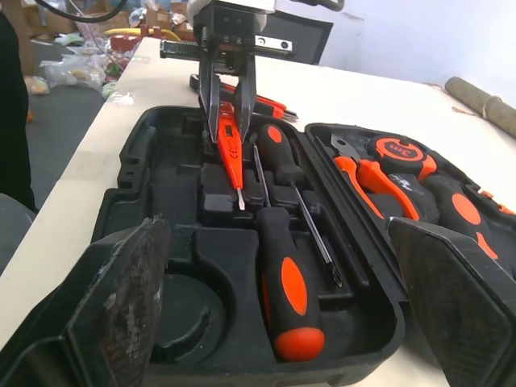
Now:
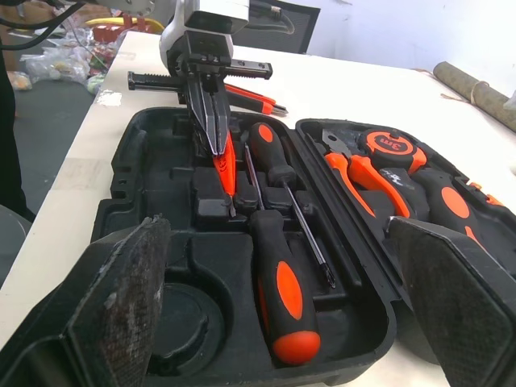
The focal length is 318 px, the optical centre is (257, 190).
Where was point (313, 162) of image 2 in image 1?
[321, 164]
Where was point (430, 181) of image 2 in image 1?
[440, 188]
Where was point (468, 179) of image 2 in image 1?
[479, 187]
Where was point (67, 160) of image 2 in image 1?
[77, 153]
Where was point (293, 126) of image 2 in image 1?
[302, 130]
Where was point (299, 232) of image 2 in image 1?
[306, 232]
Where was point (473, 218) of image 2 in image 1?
[485, 226]
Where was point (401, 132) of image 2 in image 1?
[411, 140]
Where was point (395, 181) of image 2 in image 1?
[404, 186]
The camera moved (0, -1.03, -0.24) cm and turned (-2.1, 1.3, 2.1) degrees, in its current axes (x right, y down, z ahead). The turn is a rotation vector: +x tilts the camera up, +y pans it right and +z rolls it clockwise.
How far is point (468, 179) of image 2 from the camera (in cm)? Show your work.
Same point in image 1: (479, 187)
Lens distortion: small
Corrected for the turn = (479, 187) rotated by (2.1, -1.3, -2.1) degrees = (468, 168)
Shift in y = 168 - 179 = -11 px
Pixels from centre = 168 - 190 = -22 px
Depth = (focal length * move down - pixels from centre * move ahead) / shift = (318 * (-1.03) - (-22) * (-0.24)) / (-11) = (-327.54 - 5.28) / (-11) = -332.82 / (-11) = 30.3 cm
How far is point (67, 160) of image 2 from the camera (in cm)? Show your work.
Same point in image 1: (77, 153)
Lens distortion: small
Corrected for the turn = (77, 153) rotated by (2.1, -1.3, -2.1) degrees = (65, 147)
Shift in y = 147 - 160 = -13 px
Pixels from centre = 147 - 190 = -43 px
Depth = (focal length * move down - pixels from centre * move ahead) / shift = (318 * (-1.03) - (-43) * (-0.24)) / (-13) = (-327.54 - 10.32) / (-13) = -337.86 / (-13) = 26.0 cm
